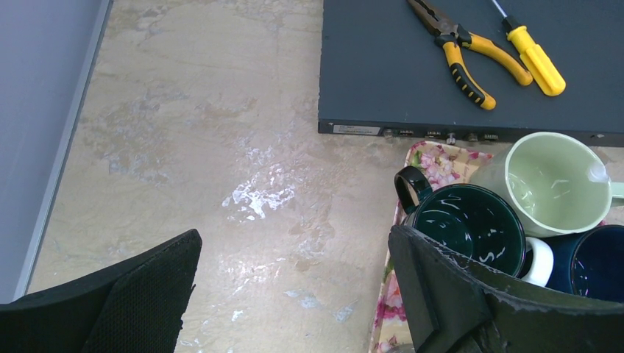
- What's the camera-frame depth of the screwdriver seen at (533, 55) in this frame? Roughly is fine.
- Roughly 325 millimetres.
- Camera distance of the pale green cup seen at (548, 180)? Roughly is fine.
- Roughly 303 millimetres.
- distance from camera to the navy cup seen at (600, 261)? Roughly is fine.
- Roughly 283 millimetres.
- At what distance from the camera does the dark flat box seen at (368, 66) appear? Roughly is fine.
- Roughly 339 millimetres.
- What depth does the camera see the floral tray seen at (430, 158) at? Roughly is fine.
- Roughly 354 millimetres.
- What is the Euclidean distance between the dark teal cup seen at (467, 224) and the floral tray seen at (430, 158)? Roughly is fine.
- Roughly 84 millimetres.
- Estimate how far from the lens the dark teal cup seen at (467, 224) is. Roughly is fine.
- Roughly 307 millimetres.
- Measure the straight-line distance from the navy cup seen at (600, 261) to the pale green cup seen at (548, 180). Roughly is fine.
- Roughly 82 millimetres.
